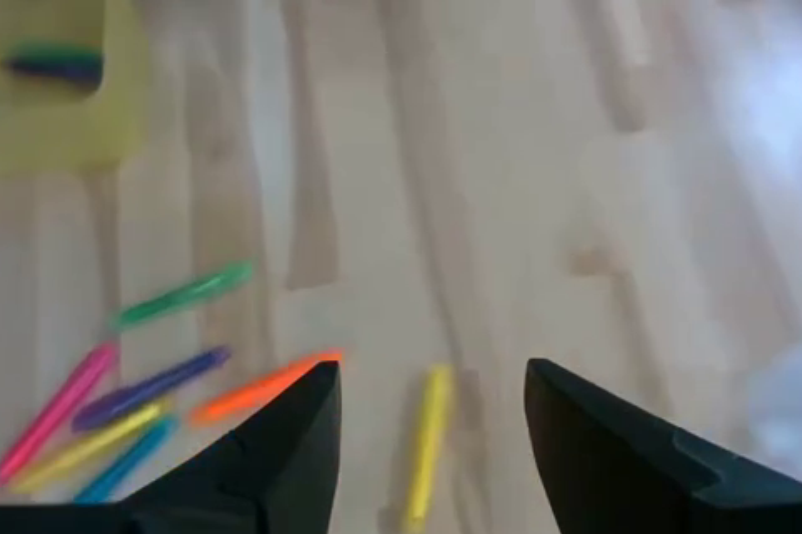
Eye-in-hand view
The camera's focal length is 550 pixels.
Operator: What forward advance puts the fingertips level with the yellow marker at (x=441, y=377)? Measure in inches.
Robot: 7.0 inches
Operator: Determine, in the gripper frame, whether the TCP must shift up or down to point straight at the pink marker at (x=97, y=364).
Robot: down
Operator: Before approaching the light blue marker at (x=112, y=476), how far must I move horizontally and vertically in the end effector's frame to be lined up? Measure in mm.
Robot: 157 millimeters to the left, 132 millimeters down
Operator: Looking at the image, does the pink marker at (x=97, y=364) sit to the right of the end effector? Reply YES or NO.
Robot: NO
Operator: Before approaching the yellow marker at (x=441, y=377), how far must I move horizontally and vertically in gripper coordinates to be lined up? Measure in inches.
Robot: 0.7 inches to the right, 3.8 inches down
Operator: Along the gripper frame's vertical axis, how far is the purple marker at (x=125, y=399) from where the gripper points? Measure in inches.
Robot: 4.0 inches down
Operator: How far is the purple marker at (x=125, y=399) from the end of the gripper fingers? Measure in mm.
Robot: 246 millimeters
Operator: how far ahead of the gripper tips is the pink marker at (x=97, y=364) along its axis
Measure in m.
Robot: 0.175 meters
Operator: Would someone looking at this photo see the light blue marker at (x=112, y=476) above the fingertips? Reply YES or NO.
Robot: NO
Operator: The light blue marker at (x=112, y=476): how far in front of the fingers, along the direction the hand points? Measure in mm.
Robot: 136 millimeters
